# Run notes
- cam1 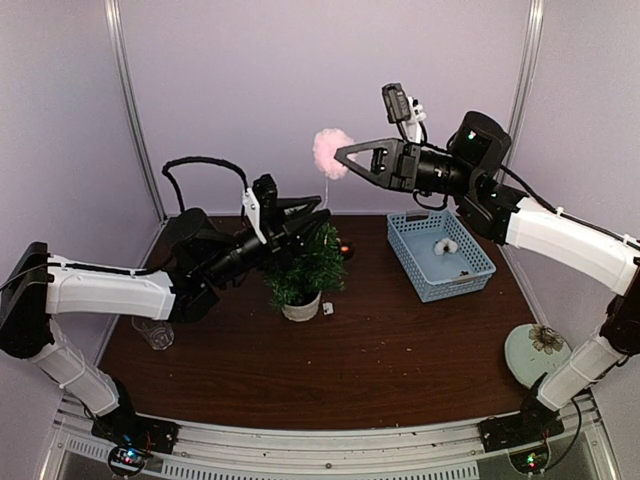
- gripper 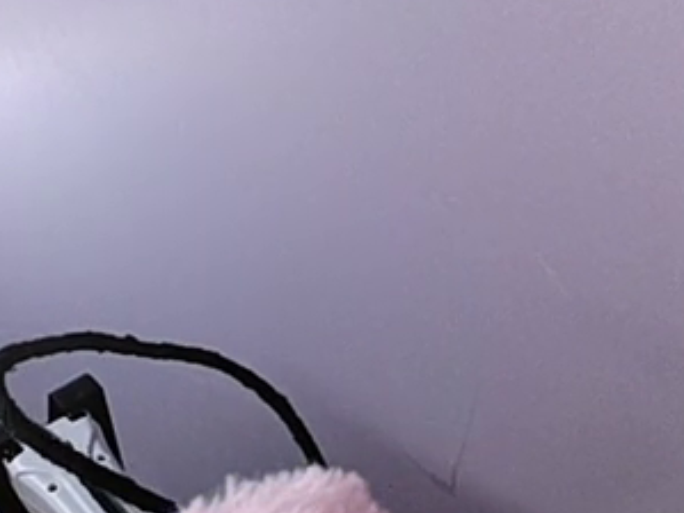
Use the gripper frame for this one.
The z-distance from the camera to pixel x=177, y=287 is 703 millimetres.
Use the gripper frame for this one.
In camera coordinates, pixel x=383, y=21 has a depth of 665 millimetres.
